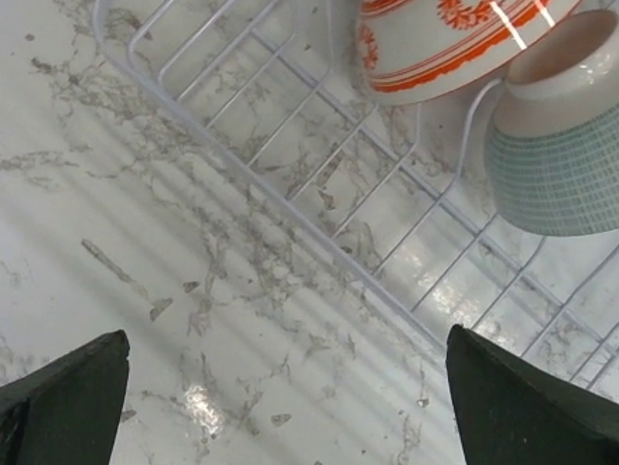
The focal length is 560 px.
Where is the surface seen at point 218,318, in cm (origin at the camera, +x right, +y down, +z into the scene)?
(-5.1, 4.8, 30.7)

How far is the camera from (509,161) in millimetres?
255

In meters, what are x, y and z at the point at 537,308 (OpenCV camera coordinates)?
(0.135, 0.045, 0.329)

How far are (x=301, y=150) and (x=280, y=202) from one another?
0.109 feet

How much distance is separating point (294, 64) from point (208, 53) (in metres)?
0.051

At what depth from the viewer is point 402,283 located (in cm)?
32.2

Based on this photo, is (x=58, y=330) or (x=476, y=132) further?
(x=476, y=132)

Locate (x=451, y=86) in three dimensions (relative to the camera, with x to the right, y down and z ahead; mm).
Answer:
(58, -59, 233)

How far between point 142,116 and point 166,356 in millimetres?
137

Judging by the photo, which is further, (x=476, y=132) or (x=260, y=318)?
(x=476, y=132)

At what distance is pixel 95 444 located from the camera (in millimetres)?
119

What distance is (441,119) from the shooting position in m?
0.337

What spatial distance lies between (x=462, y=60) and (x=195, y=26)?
0.172 meters

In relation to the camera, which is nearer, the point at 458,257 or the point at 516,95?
the point at 516,95

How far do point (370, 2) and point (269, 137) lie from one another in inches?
3.95

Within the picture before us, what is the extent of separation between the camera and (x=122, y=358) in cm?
14.2

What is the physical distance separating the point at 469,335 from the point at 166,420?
0.707ft

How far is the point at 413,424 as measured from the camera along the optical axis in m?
0.312

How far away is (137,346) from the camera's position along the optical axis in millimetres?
300

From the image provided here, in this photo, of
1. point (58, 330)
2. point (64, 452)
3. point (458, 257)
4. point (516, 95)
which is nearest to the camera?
point (64, 452)

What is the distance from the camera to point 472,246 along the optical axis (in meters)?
0.323

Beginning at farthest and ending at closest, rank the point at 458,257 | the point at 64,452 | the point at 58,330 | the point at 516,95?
the point at 458,257
the point at 58,330
the point at 516,95
the point at 64,452

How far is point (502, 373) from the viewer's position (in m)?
0.109
